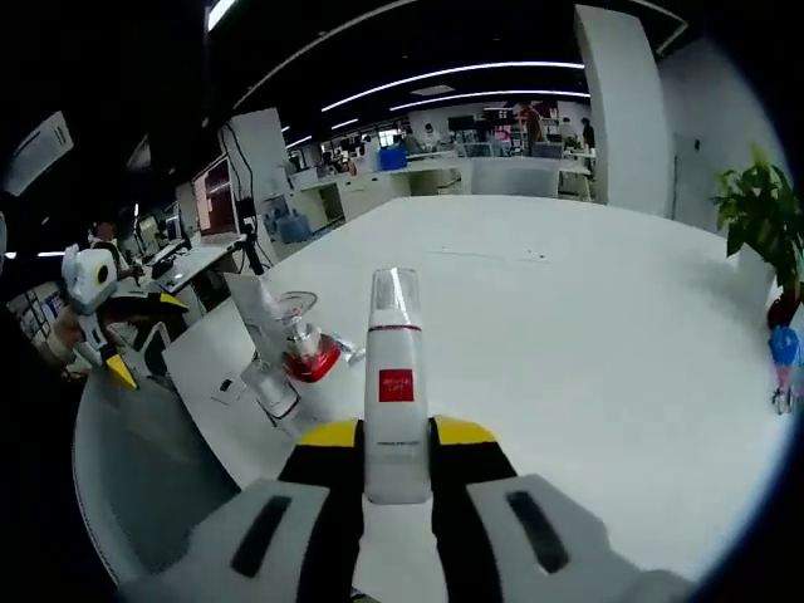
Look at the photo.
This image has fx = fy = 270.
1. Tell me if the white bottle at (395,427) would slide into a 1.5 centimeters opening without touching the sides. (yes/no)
no
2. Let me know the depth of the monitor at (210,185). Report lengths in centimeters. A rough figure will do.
59
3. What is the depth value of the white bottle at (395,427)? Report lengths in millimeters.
98
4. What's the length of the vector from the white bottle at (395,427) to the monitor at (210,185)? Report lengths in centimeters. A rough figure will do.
85
